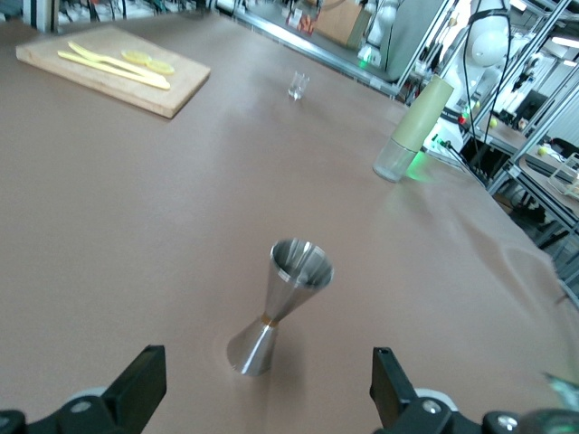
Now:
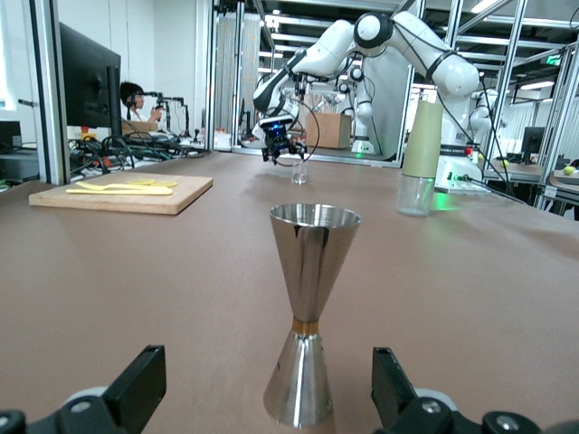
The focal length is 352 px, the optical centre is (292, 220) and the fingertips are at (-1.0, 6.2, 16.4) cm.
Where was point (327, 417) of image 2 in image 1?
[265, 371]
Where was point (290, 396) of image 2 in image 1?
[245, 356]
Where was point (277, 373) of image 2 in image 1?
[240, 338]
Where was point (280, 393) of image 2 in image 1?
[239, 351]
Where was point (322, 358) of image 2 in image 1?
[274, 339]
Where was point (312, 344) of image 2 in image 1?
[271, 332]
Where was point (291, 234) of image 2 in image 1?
[277, 280]
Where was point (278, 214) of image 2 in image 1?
[274, 253]
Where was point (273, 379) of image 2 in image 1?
[236, 340]
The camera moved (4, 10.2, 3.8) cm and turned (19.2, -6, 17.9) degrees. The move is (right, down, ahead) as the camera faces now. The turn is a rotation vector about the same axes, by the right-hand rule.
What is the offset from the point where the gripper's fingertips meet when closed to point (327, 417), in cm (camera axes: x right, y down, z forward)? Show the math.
In image 1: (265, 371)
Lens distortion: small
With the camera's turn undone = (265, 371) rotated by (-19.2, 6, -17.9) degrees = (381, 536)
Disparity in y = 536 - 417 = 119 px
Pixels from centre = 536 - 220 = 316 px
Depth = (focal length * move down - pixels from centre * move ahead) / disparity = (352 * 10.2 - 316 * 3.8) / 119 = (3590.4 - 1200.8) / 119 = 2389.6 / 119 = 20.1 cm
Right of the camera ~ 2.0 cm
Down from the camera ~ 11.4 cm
From the fingertips = (right, down, depth) - fingertips = (2.0, 11.4, 20.1) - (-1.0, 6.2, 16.4) = (3.0, 5.2, 3.7) cm
Would closing now pinch that exact spot? no
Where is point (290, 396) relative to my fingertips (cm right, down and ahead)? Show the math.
In image 1: (245, 356)
Lens distortion: small
With the camera's turn undone = (245, 356) rotated by (-19.2, 6, -17.9) degrees = (351, 521)
Disparity in y = 521 - 396 = 125 px
Pixels from centre = 521 - 220 = 301 px
Depth = (focal length * move down - pixels from centre * move ahead) / disparity = (352 * 10.2 - 301 * 3.8) / 125 = (3590.4 - 1143.8) / 125 = 2446.6 / 125 = 19.6 cm
Right of the camera = (x - centre x) * depth / focal length = (290 - 292) * 19.6 / 352 = -0.1 cm
Down from the camera = (y - centre y) * depth / focal length = (396 - 220) * 19.6 / 352 = 9.8 cm
From the fingertips = (right, down, depth) - fingertips = (-0.1, 9.8, 19.6) - (-1.0, 6.2, 16.4) = (0.9, 3.6, 3.2) cm
Would closing now pinch that exact spot? no
